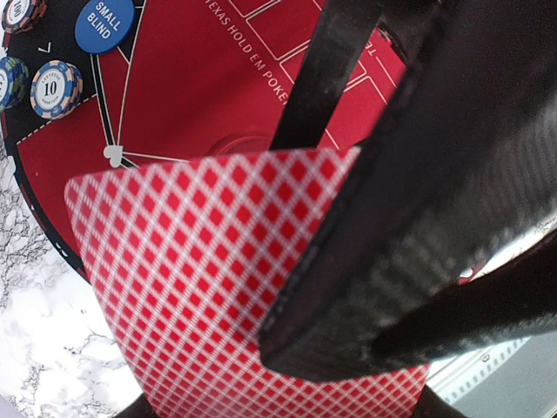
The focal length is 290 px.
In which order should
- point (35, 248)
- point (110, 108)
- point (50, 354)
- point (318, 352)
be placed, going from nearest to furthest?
1. point (318, 352)
2. point (110, 108)
3. point (35, 248)
4. point (50, 354)

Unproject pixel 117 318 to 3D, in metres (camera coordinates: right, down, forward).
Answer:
(-0.032, 0.020, 0.048)

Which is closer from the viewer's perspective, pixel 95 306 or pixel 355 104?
pixel 355 104

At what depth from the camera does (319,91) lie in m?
0.071

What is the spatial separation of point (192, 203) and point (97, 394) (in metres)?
0.328

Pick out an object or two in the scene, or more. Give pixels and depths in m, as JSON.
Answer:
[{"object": "blue button", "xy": [104, 23], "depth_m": 0.145}]

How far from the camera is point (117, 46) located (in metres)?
0.153

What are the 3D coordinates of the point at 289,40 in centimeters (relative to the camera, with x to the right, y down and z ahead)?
(0.3, -11.0, 16.3)

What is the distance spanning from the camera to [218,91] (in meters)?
0.169

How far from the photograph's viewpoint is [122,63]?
158 mm

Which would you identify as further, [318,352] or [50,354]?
[50,354]

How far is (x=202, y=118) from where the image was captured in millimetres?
173

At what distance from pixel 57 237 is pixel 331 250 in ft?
0.790

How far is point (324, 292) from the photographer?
1.18 inches

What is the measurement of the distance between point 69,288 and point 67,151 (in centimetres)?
11.4

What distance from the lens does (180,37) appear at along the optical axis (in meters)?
0.158

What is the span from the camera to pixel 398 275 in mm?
25

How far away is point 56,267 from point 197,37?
0.210 m
